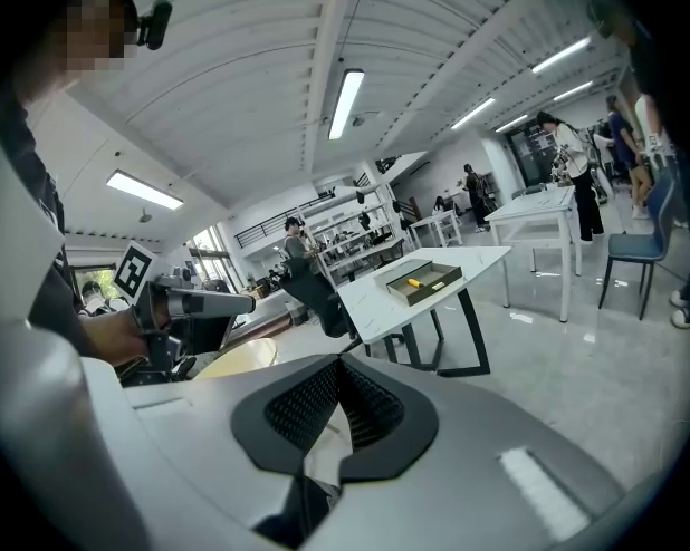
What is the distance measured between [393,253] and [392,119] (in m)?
2.812

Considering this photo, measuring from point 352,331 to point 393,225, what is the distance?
10.711 feet

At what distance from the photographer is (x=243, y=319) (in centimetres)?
400.5

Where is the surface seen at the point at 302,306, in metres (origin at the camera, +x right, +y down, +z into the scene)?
(-0.789, 0.566, 3.015)

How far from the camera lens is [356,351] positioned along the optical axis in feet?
5.182

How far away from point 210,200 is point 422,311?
11.500ft

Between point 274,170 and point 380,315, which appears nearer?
point 380,315

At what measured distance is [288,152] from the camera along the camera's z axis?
2519 millimetres

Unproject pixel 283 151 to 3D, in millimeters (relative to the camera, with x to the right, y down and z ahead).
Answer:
(-1067, -2153, 2412)

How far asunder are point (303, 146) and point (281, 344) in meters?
3.448

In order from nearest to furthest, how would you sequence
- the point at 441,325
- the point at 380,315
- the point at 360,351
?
1. the point at 380,315
2. the point at 441,325
3. the point at 360,351

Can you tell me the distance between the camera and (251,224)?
520.5 centimetres

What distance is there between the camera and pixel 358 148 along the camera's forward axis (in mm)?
3439

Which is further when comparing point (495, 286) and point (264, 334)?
point (264, 334)

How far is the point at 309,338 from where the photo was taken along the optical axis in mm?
2325

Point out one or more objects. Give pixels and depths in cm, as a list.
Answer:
- screwdriver (414, 282): 64.2 cm

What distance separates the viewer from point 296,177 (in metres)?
3.345

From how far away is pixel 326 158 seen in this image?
3331 mm
